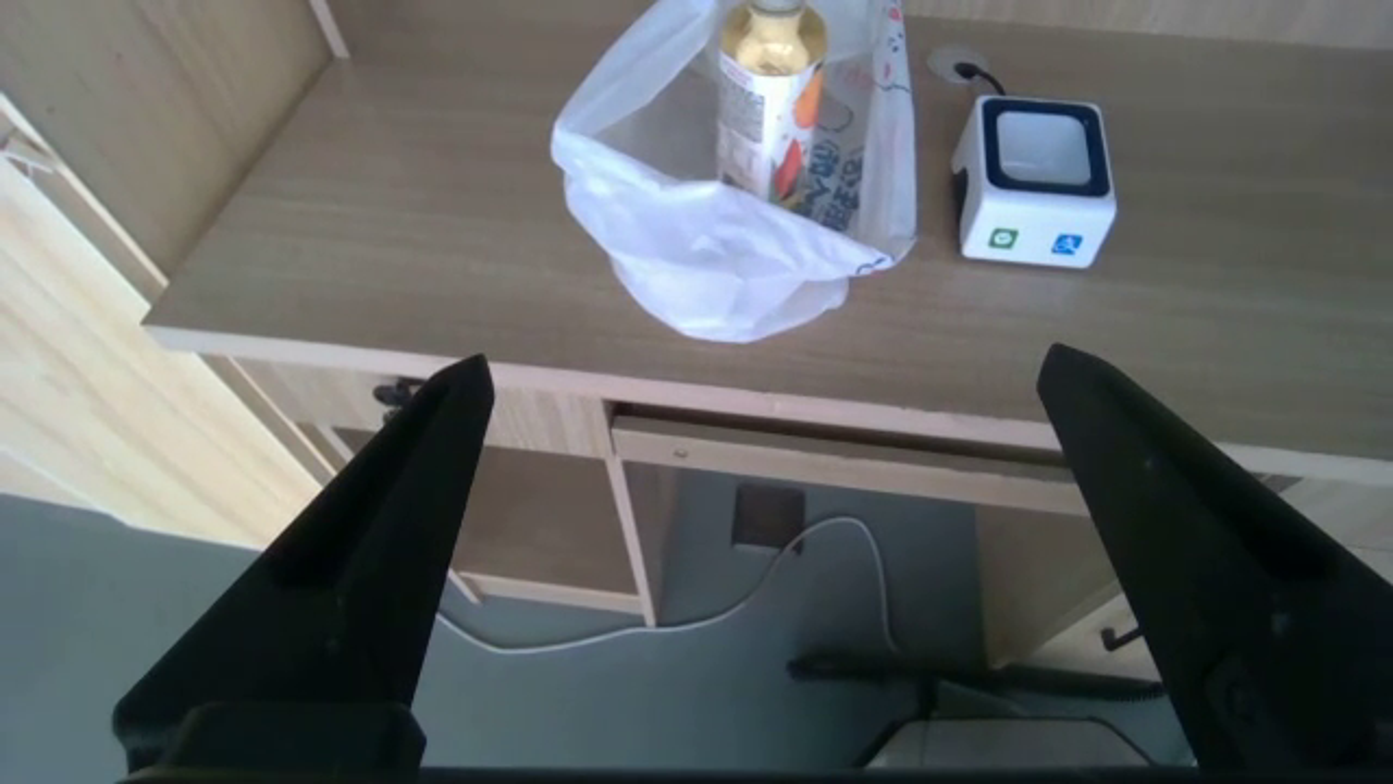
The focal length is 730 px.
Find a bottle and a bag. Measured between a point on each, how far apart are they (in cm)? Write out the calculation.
Bottle: at (775, 31), depth ≈ 43.8 cm
Bag: at (736, 268), depth ≈ 42.1 cm
Offset in the image plane ≈ 15.1 cm
Depth offset = 43.8 - 42.1 = 1.7 cm
Distance = √(offset in the image plane² + depth offset²) = √(15.1² + 1.7²) = 15.2 cm
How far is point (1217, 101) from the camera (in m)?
0.645
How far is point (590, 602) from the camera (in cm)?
106.1
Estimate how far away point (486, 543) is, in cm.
103.1
